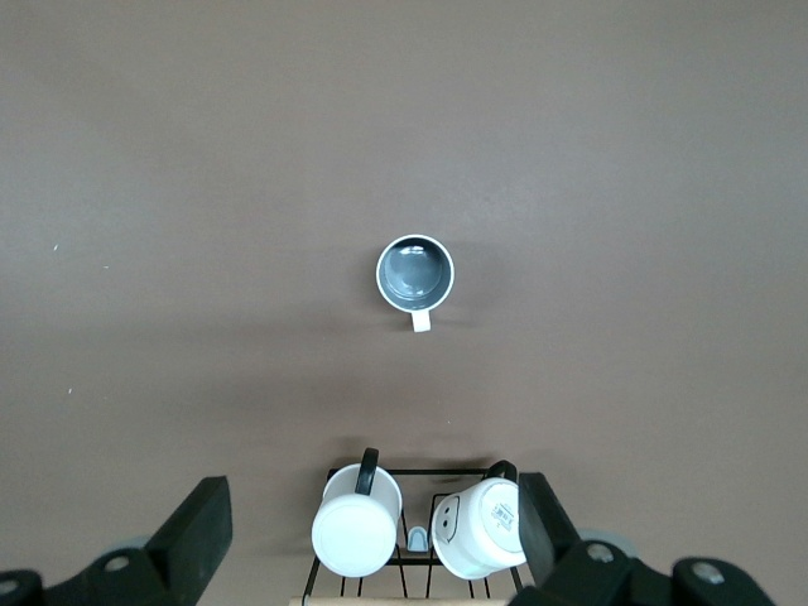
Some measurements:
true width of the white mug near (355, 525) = 3.2 in
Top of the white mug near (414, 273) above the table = 2.1 in
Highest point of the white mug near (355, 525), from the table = 6.0 in
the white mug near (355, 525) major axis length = 4.5 in
